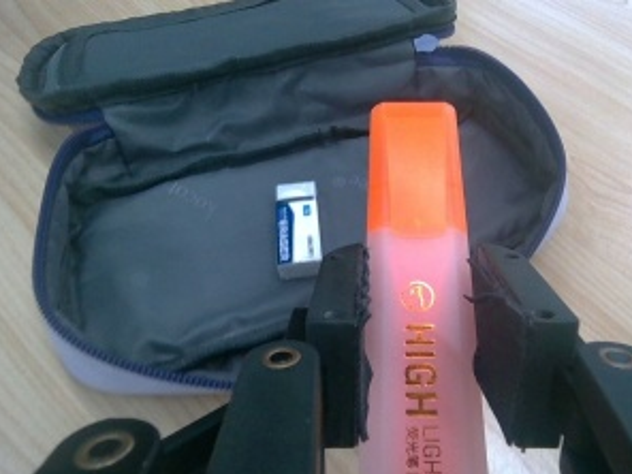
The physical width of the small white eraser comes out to 1.7 centimeters.
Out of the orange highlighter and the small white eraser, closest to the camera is the orange highlighter.
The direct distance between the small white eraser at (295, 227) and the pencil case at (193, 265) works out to 4.4 centimeters.
